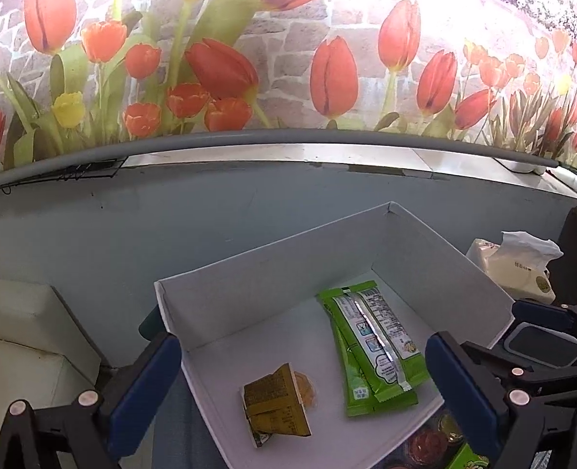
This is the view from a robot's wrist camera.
Depth comparison of point column 324, row 70 and the brown pouch located at column 276, row 407: the farther is point column 324, row 70.
The 3D distance between the brown pouch located at column 276, row 407 and point column 181, row 140 comes to 30.1 cm.
The camera sees point column 181, row 140 at a depth of 32.5 cm.
The depth of point column 308, row 85 is 31.7 cm.
